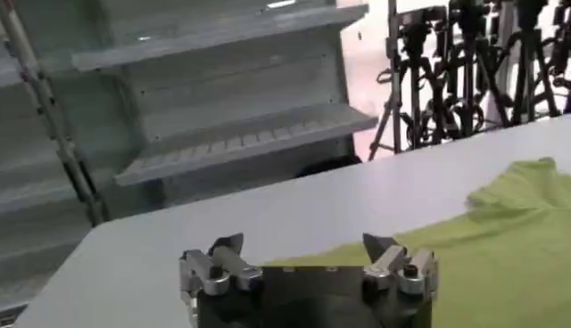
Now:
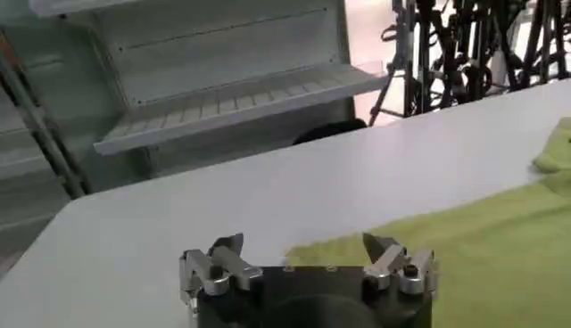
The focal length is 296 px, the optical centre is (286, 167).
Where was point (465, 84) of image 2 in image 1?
[457, 121]
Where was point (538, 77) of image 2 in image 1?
[526, 115]
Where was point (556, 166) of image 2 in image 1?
[488, 199]
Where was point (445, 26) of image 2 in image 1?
[433, 71]
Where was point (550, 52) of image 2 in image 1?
[536, 92]
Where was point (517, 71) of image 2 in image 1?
[508, 109]
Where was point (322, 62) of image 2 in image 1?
[323, 102]
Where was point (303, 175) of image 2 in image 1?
[287, 205]
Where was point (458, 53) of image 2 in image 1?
[447, 94]
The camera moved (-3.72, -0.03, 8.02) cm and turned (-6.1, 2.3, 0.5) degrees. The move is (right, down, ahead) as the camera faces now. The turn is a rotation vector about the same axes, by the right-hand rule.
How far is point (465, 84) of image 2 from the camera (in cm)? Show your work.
Match in image 1: (457, 121)
Lens distortion: small
Without the rotation = (457, 121) rotated by (6.1, -2.3, -0.5) degrees = (445, 88)
Shift in x = 445 − 465 = -20 px
Pixels from centre = 445 − 286 = 159 px
Depth = (focal length × move right − pixels from centre × move ahead) ÷ shift = (296 × (-3.72) − 159 × 8.02) ÷ (-20) = (-1101.12 − 1275.18) ÷ (-20) = -2376.3 ÷ (-20) = 118.8 cm
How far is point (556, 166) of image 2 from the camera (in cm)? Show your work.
Match in image 1: (488, 199)
Lens distortion: small
Without the rotation = (488, 199) rotated by (6.1, -2.3, -0.5) degrees = (470, 165)
Shift in x = 470 − 556 = -86 px
Pixels from centre = 470 − 286 = 184 px
Depth = (focal length × move right − pixels from centre × move ahead) ÷ shift = (296 × (-3.72) − 184 × 8.02) ÷ (-86) = (-1101.12 − 1475.68) ÷ (-86) = -2576.8 ÷ (-86) = 30.0 cm
